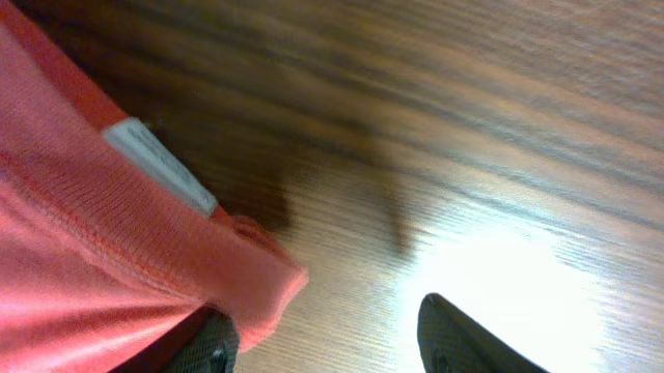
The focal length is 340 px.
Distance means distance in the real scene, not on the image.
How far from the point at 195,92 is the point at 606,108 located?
4.58 inches

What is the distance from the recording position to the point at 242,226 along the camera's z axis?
106 millimetres

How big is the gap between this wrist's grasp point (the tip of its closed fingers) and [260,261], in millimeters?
24

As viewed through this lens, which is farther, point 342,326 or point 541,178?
point 342,326

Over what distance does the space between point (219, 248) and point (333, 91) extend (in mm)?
55

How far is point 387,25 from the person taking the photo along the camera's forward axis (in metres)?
0.090

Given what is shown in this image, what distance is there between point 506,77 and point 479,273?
0.062 metres

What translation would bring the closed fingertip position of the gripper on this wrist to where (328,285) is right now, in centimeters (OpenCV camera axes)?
(0.0, 0.0, 2.3)

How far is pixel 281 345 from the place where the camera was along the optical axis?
129 millimetres

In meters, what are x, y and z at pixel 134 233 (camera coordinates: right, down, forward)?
(-0.049, 0.012, 0.084)

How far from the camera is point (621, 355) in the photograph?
0.116 m

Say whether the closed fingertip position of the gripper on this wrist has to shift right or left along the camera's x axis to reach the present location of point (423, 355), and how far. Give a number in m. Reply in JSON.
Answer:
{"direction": "right", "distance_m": 0.026}

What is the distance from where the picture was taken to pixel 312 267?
0.116 meters

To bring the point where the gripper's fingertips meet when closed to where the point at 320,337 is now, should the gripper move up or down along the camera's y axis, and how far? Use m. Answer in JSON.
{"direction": "down", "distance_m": 0.022}

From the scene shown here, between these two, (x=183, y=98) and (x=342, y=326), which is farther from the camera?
(x=342, y=326)

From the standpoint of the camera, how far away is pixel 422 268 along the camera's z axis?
11.2 cm

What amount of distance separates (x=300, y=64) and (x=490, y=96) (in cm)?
5.4

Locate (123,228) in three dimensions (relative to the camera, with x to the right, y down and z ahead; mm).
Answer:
(-51, 11, 84)

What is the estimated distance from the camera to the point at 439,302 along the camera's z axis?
84mm

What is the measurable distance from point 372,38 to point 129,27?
0.070 meters

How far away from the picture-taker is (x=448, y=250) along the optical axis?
0.357 ft

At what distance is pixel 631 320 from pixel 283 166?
126mm

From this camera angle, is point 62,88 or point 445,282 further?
point 445,282

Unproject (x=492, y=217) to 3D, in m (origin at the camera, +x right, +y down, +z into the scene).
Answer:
(0.051, 0.010, 0.104)

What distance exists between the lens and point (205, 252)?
9.1cm
